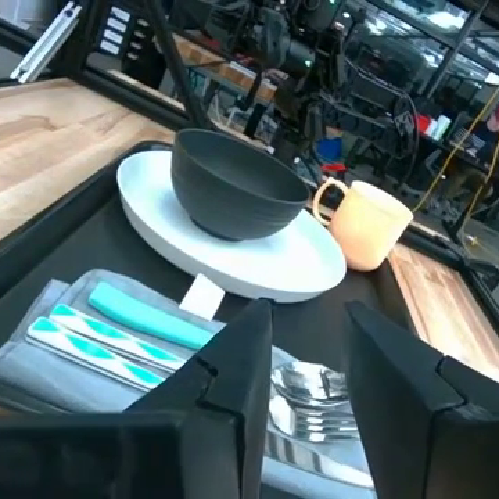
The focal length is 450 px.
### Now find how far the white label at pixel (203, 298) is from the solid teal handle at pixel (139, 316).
5.8 centimeters

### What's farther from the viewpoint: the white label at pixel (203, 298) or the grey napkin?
the white label

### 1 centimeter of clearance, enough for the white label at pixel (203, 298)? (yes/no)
no

